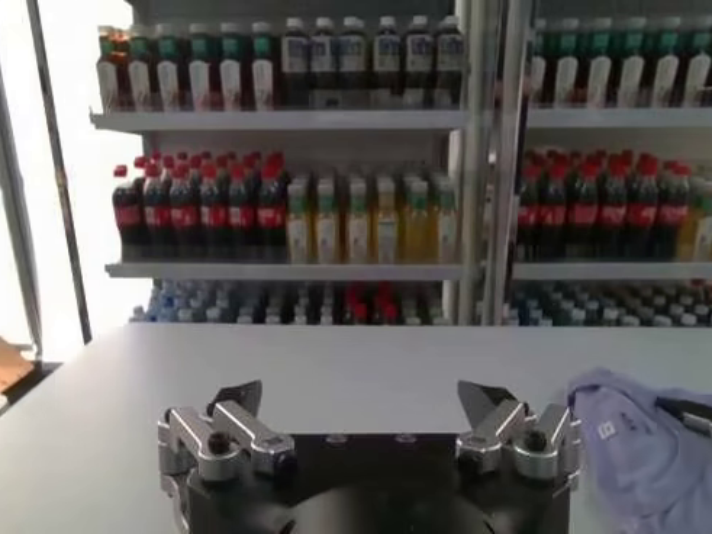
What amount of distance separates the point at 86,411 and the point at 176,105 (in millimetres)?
846

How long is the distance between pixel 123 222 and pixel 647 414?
3.687 feet

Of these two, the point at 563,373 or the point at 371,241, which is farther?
the point at 371,241

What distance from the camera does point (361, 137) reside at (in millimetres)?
1436

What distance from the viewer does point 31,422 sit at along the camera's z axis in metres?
0.44

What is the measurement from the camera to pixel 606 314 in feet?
4.05

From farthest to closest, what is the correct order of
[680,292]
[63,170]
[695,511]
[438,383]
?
[680,292] → [63,170] → [438,383] → [695,511]

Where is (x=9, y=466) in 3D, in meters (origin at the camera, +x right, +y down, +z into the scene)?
(-0.294, 0.169, 0.386)

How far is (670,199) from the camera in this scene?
116.1cm

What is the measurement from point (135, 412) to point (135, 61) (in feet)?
3.02

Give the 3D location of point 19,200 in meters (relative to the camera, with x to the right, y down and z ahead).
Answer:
(-1.275, -0.249, 1.736)

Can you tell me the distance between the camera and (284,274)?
1.17m

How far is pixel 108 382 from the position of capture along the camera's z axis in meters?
0.51

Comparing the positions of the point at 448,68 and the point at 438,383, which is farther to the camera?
the point at 448,68

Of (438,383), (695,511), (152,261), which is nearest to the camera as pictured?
(695,511)

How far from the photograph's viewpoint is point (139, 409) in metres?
0.47

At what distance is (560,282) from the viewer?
1446mm

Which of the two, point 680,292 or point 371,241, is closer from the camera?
point 371,241

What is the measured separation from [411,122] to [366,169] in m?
0.29

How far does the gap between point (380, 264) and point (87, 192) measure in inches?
47.51

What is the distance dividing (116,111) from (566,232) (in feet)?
3.71

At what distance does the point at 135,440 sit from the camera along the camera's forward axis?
42.5 centimetres

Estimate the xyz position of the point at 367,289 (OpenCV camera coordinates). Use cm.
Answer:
(3.1, 6.4, 135.3)
